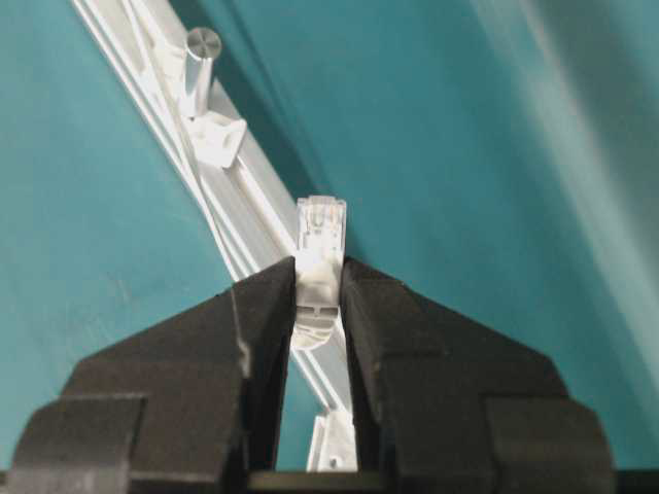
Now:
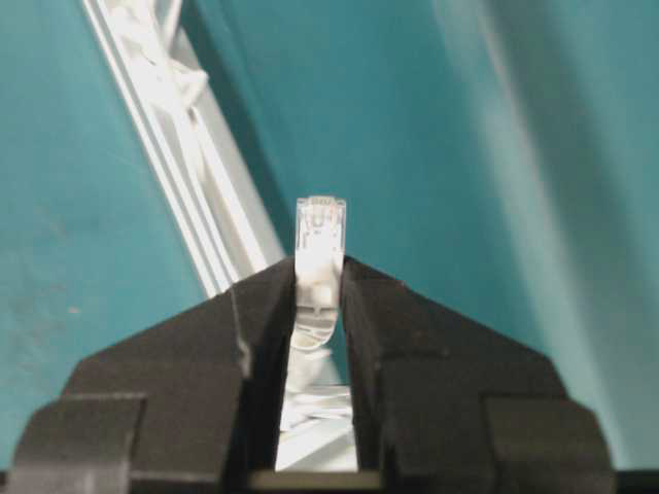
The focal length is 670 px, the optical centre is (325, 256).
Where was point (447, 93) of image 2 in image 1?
[492, 79]
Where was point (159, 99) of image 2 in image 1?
[202, 154]
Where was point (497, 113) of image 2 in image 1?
[547, 91]
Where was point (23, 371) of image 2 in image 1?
hidden
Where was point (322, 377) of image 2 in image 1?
hidden
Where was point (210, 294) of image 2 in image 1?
hidden
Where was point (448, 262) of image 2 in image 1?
[515, 261]
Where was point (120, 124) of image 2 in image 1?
[167, 178]
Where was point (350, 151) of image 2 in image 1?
[399, 162]
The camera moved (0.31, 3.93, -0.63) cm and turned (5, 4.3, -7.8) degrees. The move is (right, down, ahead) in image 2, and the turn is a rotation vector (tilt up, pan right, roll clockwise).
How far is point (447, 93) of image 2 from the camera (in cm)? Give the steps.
Same point in image 1: (492, 79)
Lens distortion: small
With the camera's turn undone = (492, 79) rotated by (-5, -4.3, 7.8) degrees = (455, 162)
Disparity in y = 162 − 93 = 69 px
Pixels from centre = 162 − 256 = -94 px
Depth = (focal length × move down − pixels from centre × move ahead) / disparity = (670 × 3.93 − (-94) × (-0.63)) / 69 = (2633.1 − 59.22) / 69 = 2573.88 / 69 = 37.3 cm
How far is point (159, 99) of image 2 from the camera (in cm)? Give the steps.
Same point in image 1: (202, 154)
Lens distortion: small
With the camera's turn undone = (202, 154) rotated by (-5, -4.3, 7.8) degrees = (162, 193)
Disparity in y = 193 − 99 = 94 px
Pixels from centre = 193 − 256 = -63 px
Depth = (focal length × move down − pixels from centre × move ahead) / disparity = (670 × 3.93 − (-63) × (-0.63)) / 94 = (2633.1 − 39.69) / 94 = 2593.41 / 94 = 27.6 cm
